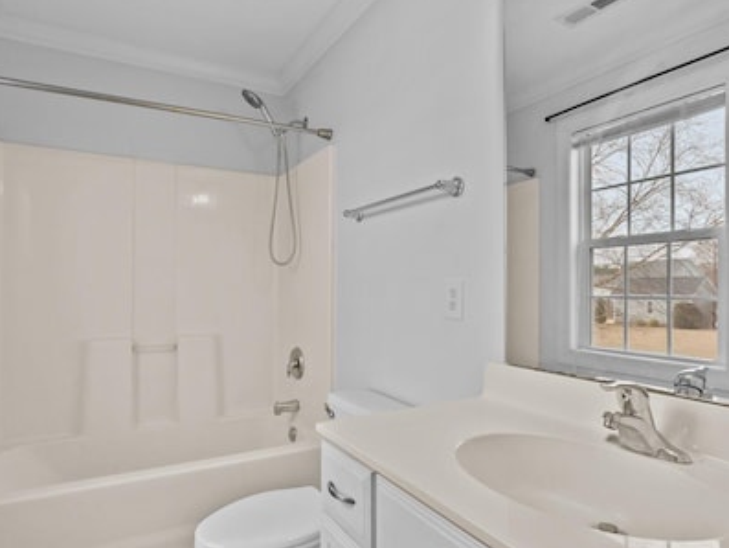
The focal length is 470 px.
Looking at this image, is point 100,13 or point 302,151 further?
point 302,151

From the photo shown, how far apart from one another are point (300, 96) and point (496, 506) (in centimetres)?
247

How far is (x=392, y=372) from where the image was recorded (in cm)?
178

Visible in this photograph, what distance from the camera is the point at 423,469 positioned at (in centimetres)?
79

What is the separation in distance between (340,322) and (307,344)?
0.37 meters

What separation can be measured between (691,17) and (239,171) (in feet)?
7.56

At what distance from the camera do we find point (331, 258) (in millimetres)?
2255

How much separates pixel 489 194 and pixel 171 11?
5.67ft

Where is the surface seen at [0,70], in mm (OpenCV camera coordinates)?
(-1739, -961, 2202)

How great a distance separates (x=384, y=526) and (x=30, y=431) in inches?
86.5

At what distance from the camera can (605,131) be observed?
1.12 metres

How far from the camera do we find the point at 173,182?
2.59 m

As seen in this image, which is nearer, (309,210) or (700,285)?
(700,285)

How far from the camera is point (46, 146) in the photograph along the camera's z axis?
231 centimetres

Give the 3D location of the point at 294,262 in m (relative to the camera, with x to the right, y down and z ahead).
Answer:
(-0.40, -0.06, 2.66)

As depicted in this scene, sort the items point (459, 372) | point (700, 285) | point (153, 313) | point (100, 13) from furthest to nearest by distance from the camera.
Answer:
point (153, 313) > point (100, 13) > point (459, 372) > point (700, 285)

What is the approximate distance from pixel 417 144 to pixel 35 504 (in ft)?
5.93

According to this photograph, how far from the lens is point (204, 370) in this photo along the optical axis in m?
2.62

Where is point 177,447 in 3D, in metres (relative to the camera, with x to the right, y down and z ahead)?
(-1.02, 0.95, 2.47)

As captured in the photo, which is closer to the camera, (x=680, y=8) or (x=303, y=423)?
(x=680, y=8)

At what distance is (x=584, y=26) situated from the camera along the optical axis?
1183mm

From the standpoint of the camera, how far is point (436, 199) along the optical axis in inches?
62.2

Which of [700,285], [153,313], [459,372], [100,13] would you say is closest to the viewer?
[700,285]
